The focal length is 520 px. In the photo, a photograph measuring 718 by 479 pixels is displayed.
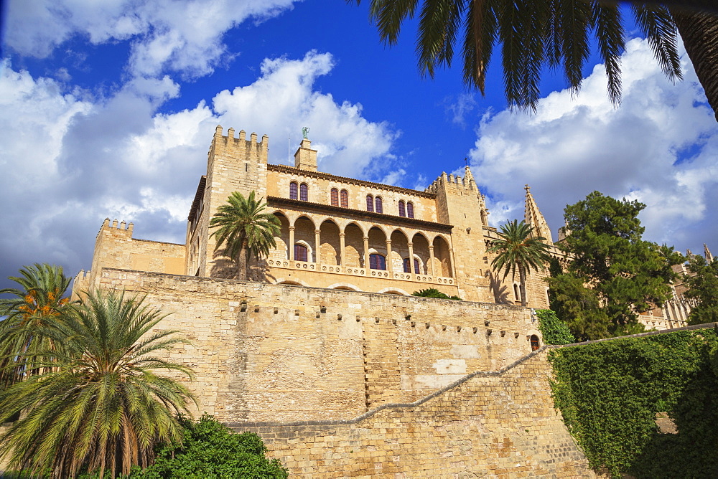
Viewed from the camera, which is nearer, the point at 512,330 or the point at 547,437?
the point at 547,437

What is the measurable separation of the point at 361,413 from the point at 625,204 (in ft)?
87.4

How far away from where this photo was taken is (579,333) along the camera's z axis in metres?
32.9

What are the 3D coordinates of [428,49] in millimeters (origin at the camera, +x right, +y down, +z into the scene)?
(1653, -4549, 12422)

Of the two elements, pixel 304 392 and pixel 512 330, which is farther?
pixel 512 330

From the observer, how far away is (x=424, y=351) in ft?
80.4

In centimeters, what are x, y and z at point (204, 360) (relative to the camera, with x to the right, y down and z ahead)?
(-594, 467, 2009)

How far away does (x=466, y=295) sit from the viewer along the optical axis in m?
36.8

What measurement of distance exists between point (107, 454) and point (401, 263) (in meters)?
26.0

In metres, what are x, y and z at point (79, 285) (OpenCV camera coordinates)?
(-21.99, 3.59, 40.94)

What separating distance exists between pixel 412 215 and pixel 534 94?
26671 mm

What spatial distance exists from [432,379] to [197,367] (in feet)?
34.8

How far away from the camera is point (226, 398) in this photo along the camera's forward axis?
19844 mm

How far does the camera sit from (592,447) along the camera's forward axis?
69.7 ft

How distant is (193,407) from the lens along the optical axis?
747 inches

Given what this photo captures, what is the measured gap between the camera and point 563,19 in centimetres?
1175

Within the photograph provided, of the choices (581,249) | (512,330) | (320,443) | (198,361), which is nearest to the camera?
(320,443)

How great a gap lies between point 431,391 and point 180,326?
37.4 ft

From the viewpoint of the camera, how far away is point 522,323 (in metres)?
28.1

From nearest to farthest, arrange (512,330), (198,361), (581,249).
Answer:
(198,361), (512,330), (581,249)

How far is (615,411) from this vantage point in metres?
21.1

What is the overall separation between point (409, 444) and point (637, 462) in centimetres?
923
